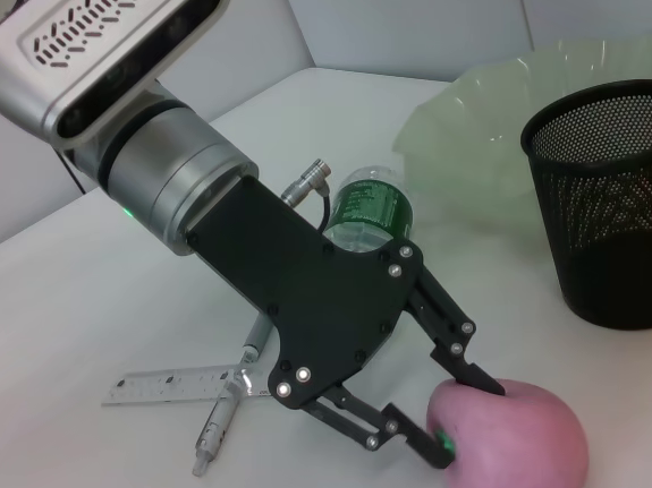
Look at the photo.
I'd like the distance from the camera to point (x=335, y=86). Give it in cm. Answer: Roughly 86.7 centimetres
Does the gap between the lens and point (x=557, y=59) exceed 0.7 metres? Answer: No
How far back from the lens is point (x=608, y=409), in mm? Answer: Roughly 326 millimetres
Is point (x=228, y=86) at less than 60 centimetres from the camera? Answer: No
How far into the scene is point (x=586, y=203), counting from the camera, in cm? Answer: Roughly 32.7 centimetres
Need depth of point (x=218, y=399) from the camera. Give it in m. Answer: Roughly 0.427 metres
